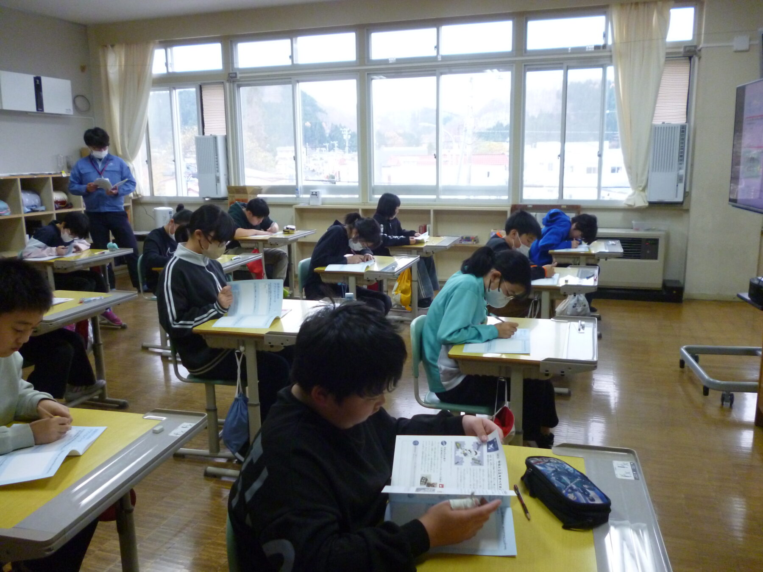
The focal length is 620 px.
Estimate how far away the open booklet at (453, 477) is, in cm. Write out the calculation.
Edge pixels: (382, 491), (514, 492)
Physical span: about 27.1 cm
Apparent span = sqrt((514 - 382)^2 + (492 - 491)^2) = 132 px
Depth = focal length * physical span / apparent span = 620 * 27.1 / 132 = 127.3 cm
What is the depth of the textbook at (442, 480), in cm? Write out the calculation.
Edge pixels: (382, 491), (514, 492)
Physical span: about 27.2 cm
Apparent span = sqrt((514 - 382)^2 + (492 - 491)^2) = 132 px
Depth = focal length * physical span / apparent span = 620 * 27.2 / 132 = 127.8 cm
